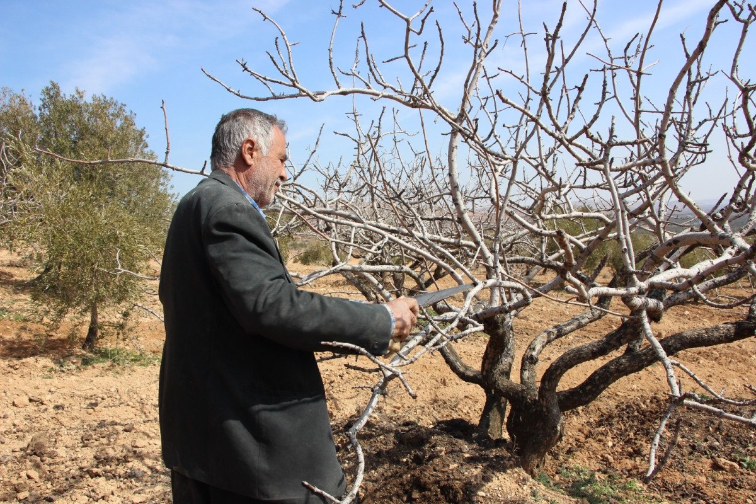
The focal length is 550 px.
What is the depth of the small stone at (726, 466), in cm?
397.9
